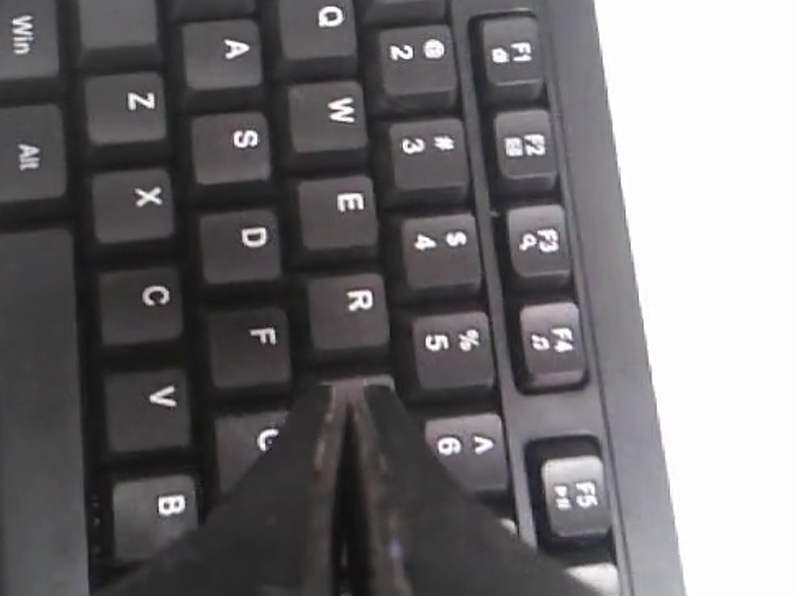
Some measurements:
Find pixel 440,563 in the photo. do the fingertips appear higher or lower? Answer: higher
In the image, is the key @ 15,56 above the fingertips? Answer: yes
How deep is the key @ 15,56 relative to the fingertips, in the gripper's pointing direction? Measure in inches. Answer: 2.2
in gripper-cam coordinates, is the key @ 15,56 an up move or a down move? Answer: up
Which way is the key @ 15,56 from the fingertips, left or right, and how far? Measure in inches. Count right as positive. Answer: -2.4
